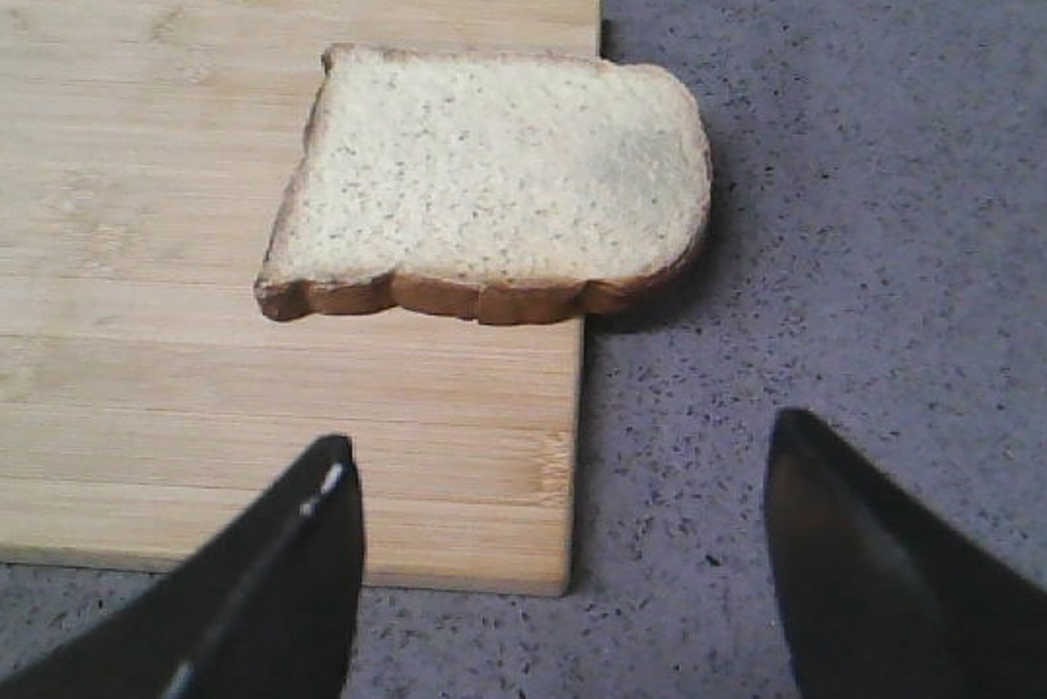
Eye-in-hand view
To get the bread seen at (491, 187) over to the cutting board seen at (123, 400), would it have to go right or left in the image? Left.
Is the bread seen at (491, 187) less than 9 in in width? Yep.
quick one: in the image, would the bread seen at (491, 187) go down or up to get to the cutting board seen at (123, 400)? Down.
